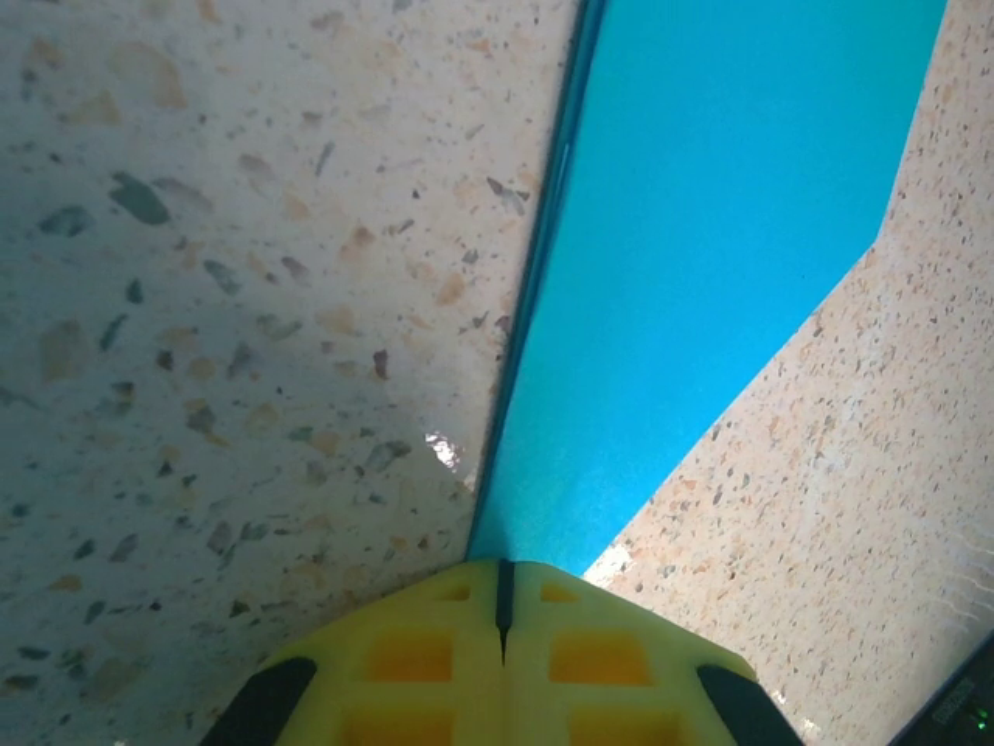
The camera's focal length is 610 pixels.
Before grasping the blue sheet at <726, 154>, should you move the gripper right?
yep

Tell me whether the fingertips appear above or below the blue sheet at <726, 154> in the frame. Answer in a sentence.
In the frame, the fingertips are below the blue sheet at <726, 154>.

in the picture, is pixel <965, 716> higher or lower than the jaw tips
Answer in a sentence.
Pixel <965, 716> is lower in the picture.

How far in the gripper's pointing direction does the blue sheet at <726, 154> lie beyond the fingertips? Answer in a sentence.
In the gripper's forward direction, the gap from the tips to the blue sheet at <726, 154> measures 3.3 centimetres.

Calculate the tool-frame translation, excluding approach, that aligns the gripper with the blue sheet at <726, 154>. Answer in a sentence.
To line the gripper up with the blue sheet at <726, 154> in its own frame, it should move 3.4 centimetres right and 6.0 centimetres up.

